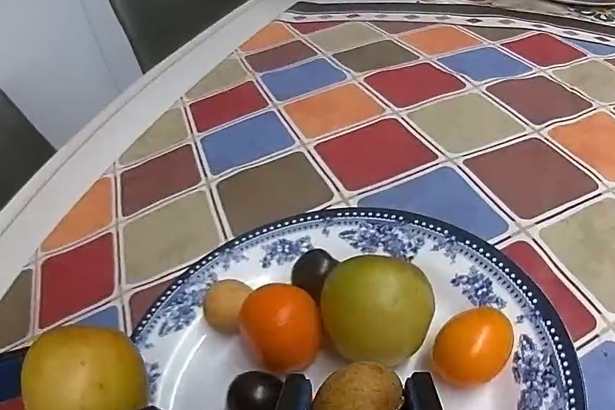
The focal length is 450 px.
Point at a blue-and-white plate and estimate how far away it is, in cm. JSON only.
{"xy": [542, 384], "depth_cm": 17.3}
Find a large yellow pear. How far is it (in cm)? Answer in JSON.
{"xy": [84, 382], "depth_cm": 12.3}
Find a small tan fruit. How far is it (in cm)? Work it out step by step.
Location: (228, 303)
Edges: (216, 330), (232, 279)
Size in pixels = √((232 − 216)² + (330 − 279)²) = 53 px
Actual size ≈ 2.6 cm
Distance = focal length × actual size ÷ size in pixels = 450 × 2.6 ÷ 53 = 22.1 cm
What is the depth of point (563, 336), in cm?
18.2
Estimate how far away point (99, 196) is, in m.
0.33
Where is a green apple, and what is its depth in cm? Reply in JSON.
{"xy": [377, 307], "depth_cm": 17.4}
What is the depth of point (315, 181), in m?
0.29
